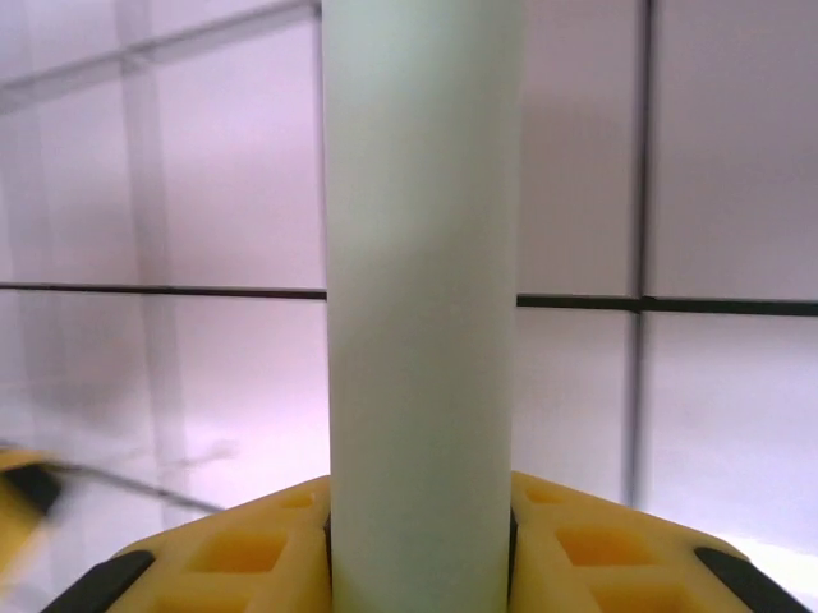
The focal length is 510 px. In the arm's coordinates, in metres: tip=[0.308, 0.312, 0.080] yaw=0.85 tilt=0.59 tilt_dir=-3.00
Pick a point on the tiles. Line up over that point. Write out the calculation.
Tiles: pixel (690, 423)
Spot straight below the gripper: (522, 402)
Offset right in the picture: about 0.046 m
Offset up in the picture: about -0.001 m
Picture right, in the arm's axes = (cos(yaw), sin(yaw)) = (cos(0.85), sin(0.85)) = (0.660, 0.751)
Picture up, in the arm's axes = (-sin(yaw), cos(yaw)) = (-0.751, 0.660)
Move = offset right * picture right + offset up * picture up = 0.046 * (0.660, 0.751) + (-0.001) * (-0.751, 0.660) = (0.031, 0.034) m
Target = tip + move = (0.308, 0.312) + (0.031, 0.034) = (0.339, 0.346) m
Distance to move = sqrt(0.031^2 + 0.034^2) = 0.046 m
Already lined up (within 0.02 m)? 0.046 >= 0.02, so no
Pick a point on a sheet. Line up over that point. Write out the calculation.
Sheet: pixel (422, 282)
Spot straight below the gripper: (522, 402)
Offset right in the picture: about 0.018 m, ignoring height (the point only appears left of the landing spot because of the viewpoint)
Offset up in the picture: about 0.041 m
Picture right, in the arm's axes = (cos(yaw), sin(yaw)) = (cos(0.85), sin(0.85)) = (0.660, 0.751)
Picture up, in the arm's axes = (-sin(yaw), cos(yaw)) = (-0.751, 0.660)
Move = offset right * picture right + offset up * picture up = 0.018 * (0.660, 0.751) + 0.041 * (-0.751, 0.660) = (-0.019, 0.041) m
Target = tip + move = (0.308, 0.312) + (-0.019, 0.041) = (0.289, 0.353) m
Distance to move = sqrt((-0.019)^2 + 0.041^2) = 0.045 m
Already lined up (within 0.02 m)? 0.045 >= 0.02, so no
